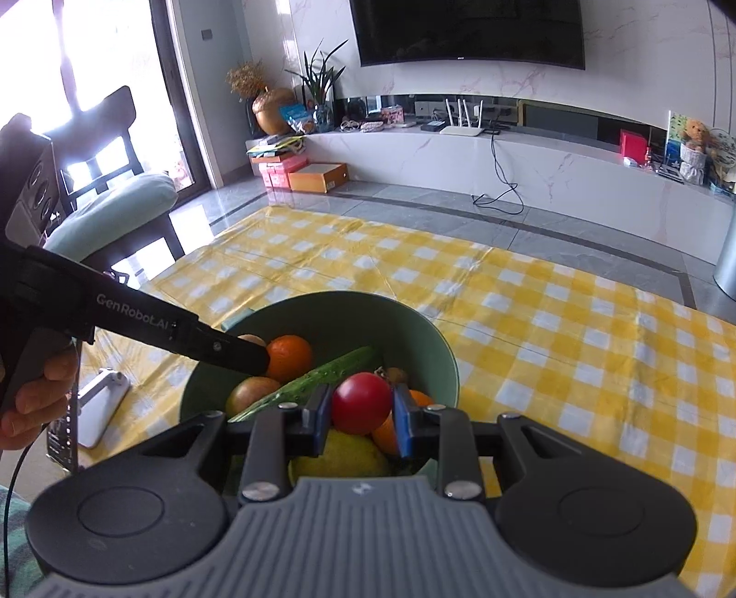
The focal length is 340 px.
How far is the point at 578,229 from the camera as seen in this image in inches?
49.04

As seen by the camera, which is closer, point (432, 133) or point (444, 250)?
point (444, 250)

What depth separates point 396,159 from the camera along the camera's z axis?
1.73 m

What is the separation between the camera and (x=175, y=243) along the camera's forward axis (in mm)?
838

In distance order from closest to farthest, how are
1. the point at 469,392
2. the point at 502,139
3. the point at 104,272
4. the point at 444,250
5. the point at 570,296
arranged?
the point at 469,392 < the point at 570,296 < the point at 444,250 < the point at 104,272 < the point at 502,139

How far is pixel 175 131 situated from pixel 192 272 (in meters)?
2.40

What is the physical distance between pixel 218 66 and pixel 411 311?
110.62 inches

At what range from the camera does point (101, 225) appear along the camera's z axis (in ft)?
2.20

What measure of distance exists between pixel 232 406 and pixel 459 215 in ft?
4.62

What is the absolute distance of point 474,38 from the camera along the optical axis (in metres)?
1.20

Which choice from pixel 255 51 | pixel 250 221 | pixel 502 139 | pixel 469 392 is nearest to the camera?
pixel 469 392

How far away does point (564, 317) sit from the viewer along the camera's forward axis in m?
0.34

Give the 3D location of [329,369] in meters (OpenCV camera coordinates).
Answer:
(-0.024, 0.043, 0.246)

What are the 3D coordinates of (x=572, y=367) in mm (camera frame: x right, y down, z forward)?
(205, 56, 289)

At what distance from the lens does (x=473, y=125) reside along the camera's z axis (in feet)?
5.00

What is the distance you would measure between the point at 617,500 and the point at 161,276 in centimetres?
66.6

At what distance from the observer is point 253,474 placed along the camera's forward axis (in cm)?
6.1

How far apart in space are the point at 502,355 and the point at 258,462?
0.979 feet

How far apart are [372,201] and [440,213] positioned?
1.248 feet

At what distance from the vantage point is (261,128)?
212.0cm

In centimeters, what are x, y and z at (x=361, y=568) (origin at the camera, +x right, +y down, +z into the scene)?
(0.0, 3.6, 3.8)

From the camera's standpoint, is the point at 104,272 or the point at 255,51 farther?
the point at 255,51

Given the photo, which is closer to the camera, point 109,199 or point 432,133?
point 109,199
